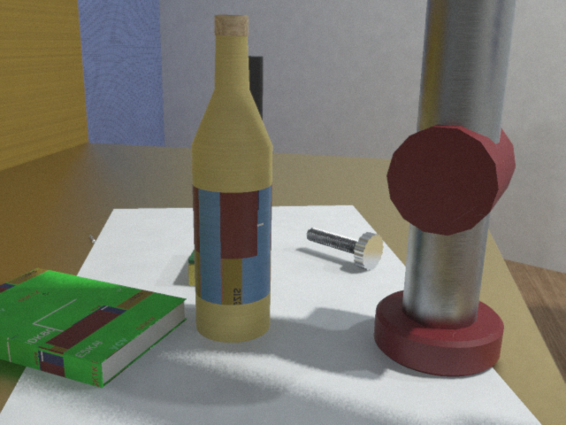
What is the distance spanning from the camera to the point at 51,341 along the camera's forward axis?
50.6 centimetres

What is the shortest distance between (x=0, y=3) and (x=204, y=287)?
97.5 centimetres

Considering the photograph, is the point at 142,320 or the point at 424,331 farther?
the point at 142,320

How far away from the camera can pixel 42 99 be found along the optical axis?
4.503ft

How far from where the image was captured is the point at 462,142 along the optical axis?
1.485 feet

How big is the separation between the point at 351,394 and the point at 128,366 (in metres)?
0.198

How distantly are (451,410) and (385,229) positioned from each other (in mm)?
460

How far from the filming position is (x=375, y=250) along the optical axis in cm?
73.7

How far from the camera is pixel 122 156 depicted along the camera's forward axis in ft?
4.639

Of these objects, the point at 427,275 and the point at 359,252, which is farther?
the point at 359,252

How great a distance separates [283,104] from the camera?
3757mm

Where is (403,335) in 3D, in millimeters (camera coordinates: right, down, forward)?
(107, 109, 512)

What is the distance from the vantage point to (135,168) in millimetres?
1284

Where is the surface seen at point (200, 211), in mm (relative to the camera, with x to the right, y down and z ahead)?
(-76, -1, 530)

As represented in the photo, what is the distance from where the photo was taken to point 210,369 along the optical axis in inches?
20.10

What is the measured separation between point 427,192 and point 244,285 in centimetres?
18.9
